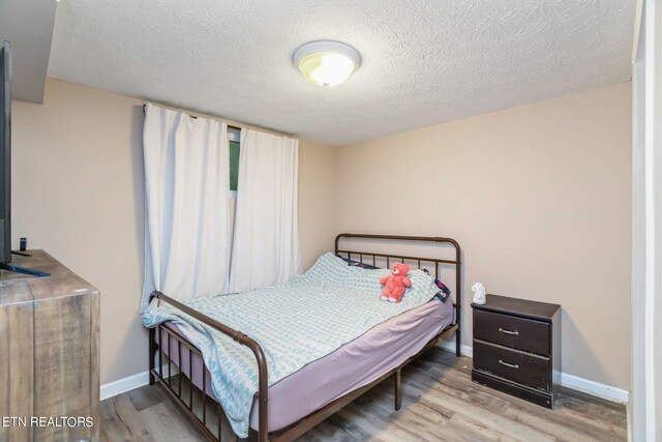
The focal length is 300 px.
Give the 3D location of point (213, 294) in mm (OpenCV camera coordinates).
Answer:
(-1084, 678, 2814)

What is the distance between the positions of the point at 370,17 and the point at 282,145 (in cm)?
204

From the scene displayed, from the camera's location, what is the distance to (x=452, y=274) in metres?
3.05

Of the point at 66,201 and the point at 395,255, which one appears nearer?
the point at 66,201

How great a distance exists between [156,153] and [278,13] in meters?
1.62

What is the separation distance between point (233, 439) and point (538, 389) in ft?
6.86

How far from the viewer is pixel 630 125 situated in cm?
215

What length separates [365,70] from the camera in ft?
6.50

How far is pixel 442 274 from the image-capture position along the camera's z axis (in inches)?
123

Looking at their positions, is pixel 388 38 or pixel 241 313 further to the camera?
pixel 241 313

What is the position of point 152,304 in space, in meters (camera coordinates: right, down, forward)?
(-1.38, 0.65, 2.36)

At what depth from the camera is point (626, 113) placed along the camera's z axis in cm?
217

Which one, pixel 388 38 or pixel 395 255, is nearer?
pixel 388 38

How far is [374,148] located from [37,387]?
3491 mm

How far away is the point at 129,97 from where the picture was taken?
7.98 feet

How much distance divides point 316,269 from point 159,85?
7.57ft

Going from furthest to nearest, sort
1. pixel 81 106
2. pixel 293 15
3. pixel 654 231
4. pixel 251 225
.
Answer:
pixel 251 225
pixel 81 106
pixel 293 15
pixel 654 231

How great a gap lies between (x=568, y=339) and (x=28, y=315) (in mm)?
3185

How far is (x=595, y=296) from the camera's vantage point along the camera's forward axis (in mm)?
2307

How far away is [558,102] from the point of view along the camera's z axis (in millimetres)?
2453

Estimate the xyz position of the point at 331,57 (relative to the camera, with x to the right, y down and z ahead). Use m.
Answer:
(0.00, -0.92, 1.71)

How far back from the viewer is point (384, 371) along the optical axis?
2033 millimetres

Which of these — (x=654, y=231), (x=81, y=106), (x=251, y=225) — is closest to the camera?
(x=654, y=231)
